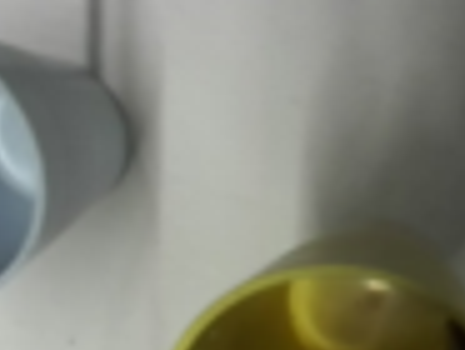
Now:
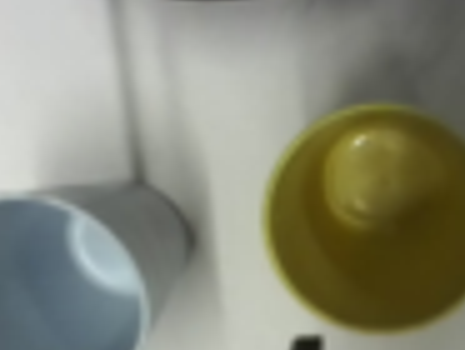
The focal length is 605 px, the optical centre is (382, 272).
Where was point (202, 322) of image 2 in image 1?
[131, 249]
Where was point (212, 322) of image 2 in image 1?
[143, 251]
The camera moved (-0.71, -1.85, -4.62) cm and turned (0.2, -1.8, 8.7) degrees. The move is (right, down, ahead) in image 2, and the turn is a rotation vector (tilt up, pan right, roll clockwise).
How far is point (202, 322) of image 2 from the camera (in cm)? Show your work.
In image 1: (131, 249)
Lens distortion: small
With the camera's turn undone = (131, 249) rotated by (-0.2, 1.8, -8.7) degrees = (153, 288)
Shift in x = 153 − 202 = -49 px
Pixels from centre = 153 − 382 = -229 px
Depth = (focal length × move right − pixels from centre × move ahead) / shift = (605 × (-0.71) − (-229) × (-4.62)) / (-49) = (-429.55 − 1057.98) / (-49) = -1487.53 / (-49) = 30.4 cm
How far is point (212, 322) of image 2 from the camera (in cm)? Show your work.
In image 1: (143, 251)
Lens distortion: small
With the camera's turn undone = (143, 251) rotated by (-0.2, 1.8, -8.7) degrees = (164, 288)
Shift in x = 164 − 212 = -48 px
Pixels from centre = 164 − 382 = -218 px
Depth = (focal length × move right − pixels from centre × move ahead) / shift = (605 × (-0.71) − (-218) × (-4.62)) / (-48) = (-429.55 − 1007.16) / (-48) = -1436.71 / (-48) = 29.9 cm
